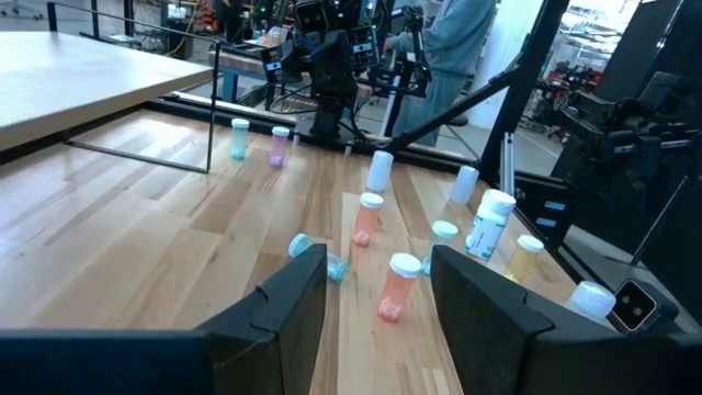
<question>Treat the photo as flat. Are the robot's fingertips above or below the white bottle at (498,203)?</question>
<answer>below</answer>
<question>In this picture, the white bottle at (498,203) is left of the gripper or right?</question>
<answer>right</answer>
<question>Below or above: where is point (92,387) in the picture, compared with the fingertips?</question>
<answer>below</answer>
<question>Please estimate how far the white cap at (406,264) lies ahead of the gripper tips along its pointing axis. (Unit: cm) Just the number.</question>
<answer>17.3</answer>
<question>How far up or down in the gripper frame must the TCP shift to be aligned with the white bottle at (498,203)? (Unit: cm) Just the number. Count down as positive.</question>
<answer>10.0</answer>
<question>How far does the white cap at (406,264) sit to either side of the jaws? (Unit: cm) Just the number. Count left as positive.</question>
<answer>-3.5</answer>
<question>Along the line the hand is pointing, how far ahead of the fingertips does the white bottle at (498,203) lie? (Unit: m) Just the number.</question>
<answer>0.323</answer>
